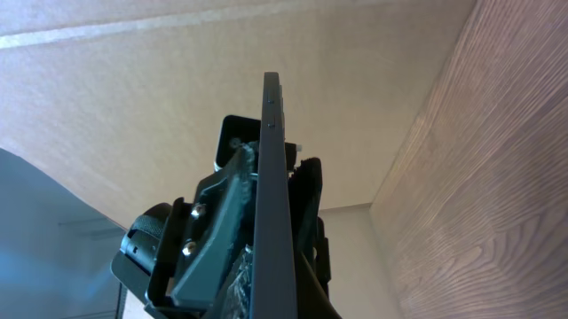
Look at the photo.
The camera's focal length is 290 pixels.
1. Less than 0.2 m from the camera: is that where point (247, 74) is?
no
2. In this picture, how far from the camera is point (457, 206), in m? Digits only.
0.482
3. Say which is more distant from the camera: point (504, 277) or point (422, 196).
point (422, 196)
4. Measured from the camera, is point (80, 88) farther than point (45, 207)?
no
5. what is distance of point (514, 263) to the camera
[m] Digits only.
0.382
